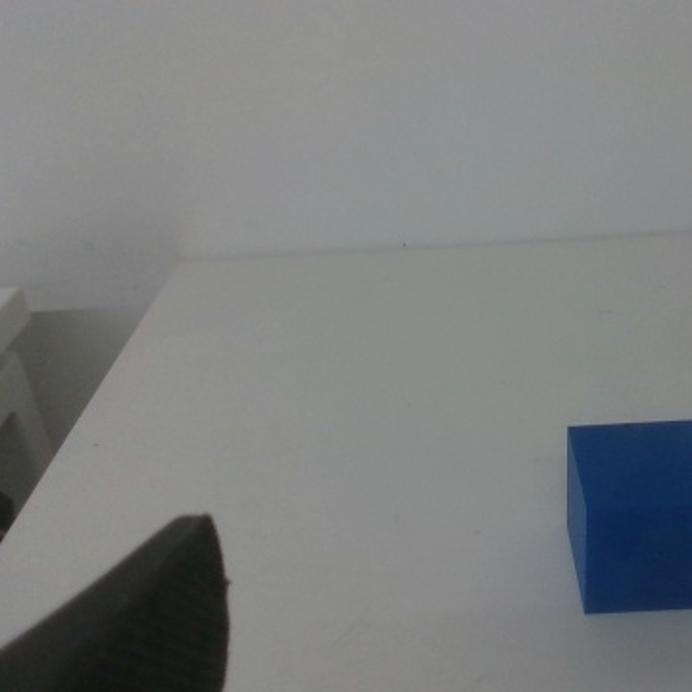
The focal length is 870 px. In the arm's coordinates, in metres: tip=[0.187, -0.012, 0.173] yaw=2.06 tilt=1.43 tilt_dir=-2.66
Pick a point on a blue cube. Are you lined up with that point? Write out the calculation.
Blue cube: pixel (650, 502)
Where the gripper would land if it went straight down: below the image
Error right in the image ≈ 0.056 m
Error up in the image ≈ 0.143 m
Image right, in the arm's axes = (cos(yaw), sin(yaw)) = (cos(2.06), sin(2.06)) = (-0.470, 0.883)
Image up, in the arm's axes = (-sin(yaw), cos(yaw)) = (-0.883, -0.470)
Move = error right × image right + error up × image up = 0.056 × (-0.470, 0.883) + 0.143 × (-0.883, -0.470) = (-0.153, -0.018) m
Goal = tip + move = (0.187, -0.012) + (-0.153, -0.018) = (0.034, -0.030) m
Length of the move = √((-0.153)² + (-0.018)²) = 0.154 m
Lined up (within 0.02 m)? 0.154 ≥ 0.02, so no
